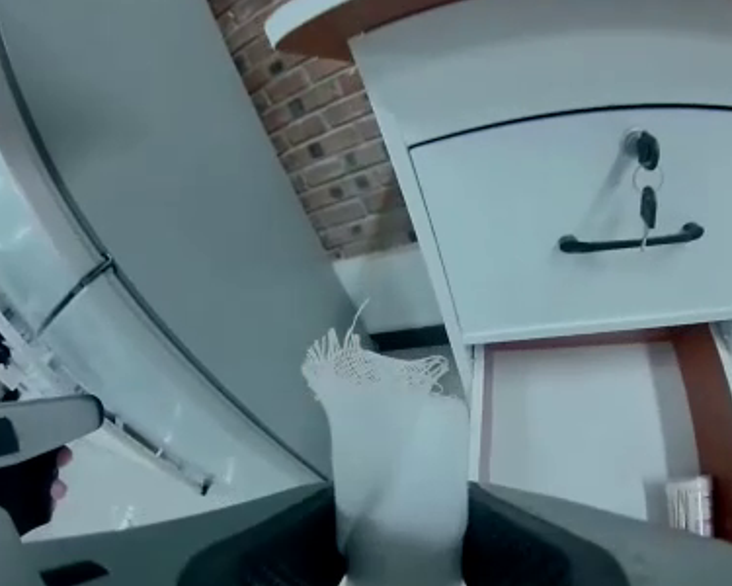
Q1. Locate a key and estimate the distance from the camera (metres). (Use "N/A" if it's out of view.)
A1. column 645, row 155, 0.144 m

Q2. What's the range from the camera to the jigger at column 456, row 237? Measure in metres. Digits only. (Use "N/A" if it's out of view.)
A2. N/A

